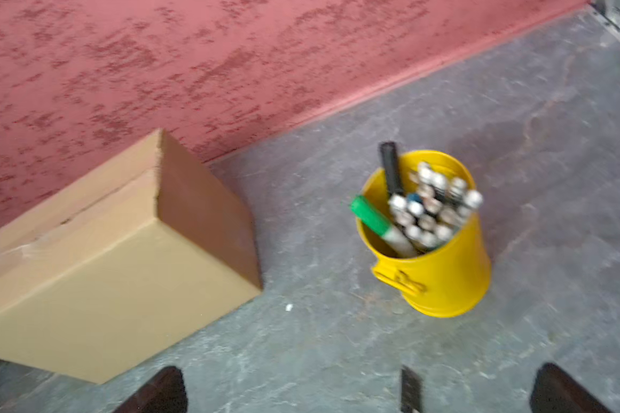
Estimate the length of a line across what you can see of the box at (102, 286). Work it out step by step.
Actual span ≈ 19.8 cm
Endpoints: (48, 199), (147, 357)
Span in pixels = sqrt((147 - 48)^2 + (357 - 199)^2) = 186 px
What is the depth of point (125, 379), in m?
0.432
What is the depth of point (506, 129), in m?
0.426
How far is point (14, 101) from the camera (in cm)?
53.3
